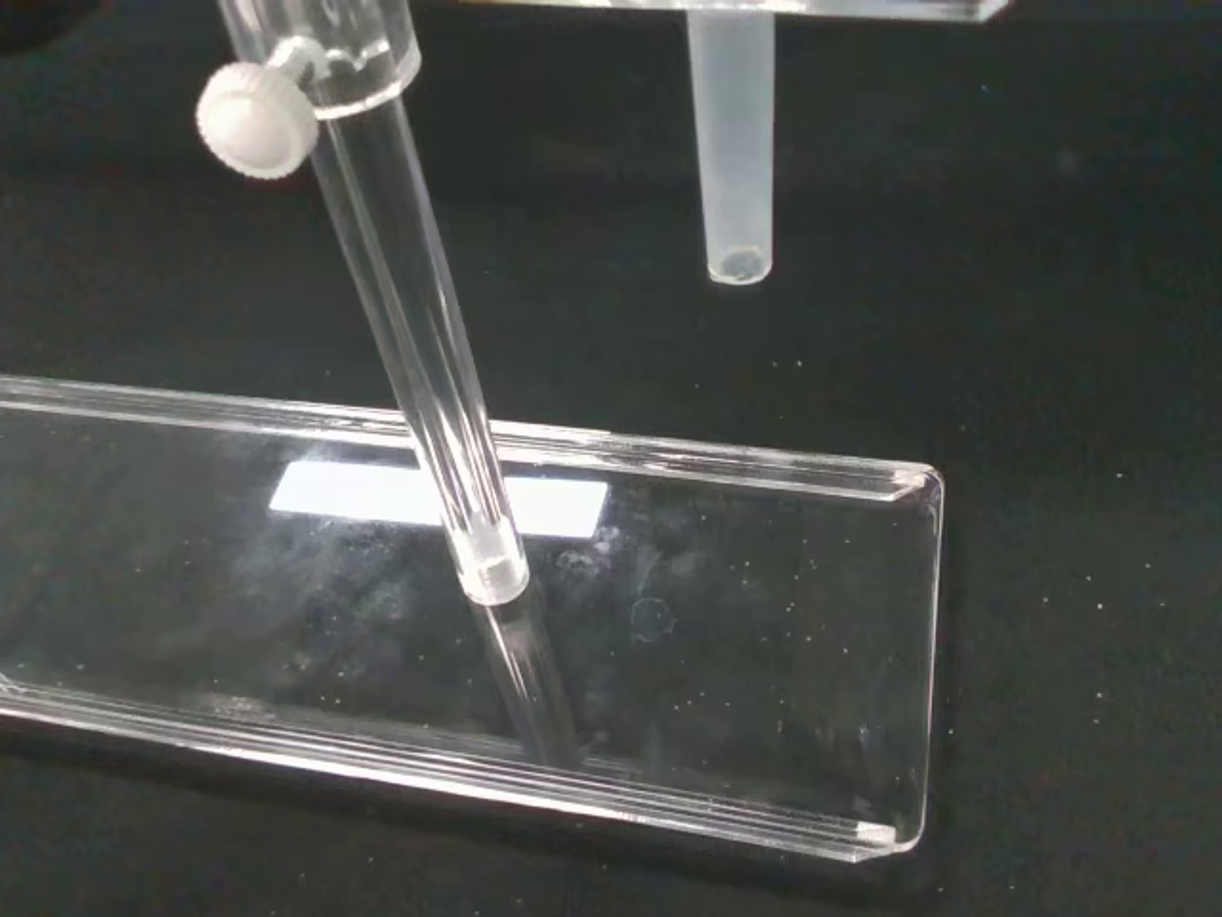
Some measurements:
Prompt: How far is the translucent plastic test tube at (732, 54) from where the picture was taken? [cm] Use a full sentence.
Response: From the lens, the translucent plastic test tube at (732, 54) is about 14.6 centimeters away.

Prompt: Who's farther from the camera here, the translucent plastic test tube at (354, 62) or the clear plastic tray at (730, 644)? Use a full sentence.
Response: Measured from the camera, the farther of the translucent plastic test tube at (354, 62) and the clear plastic tray at (730, 644) is the clear plastic tray.

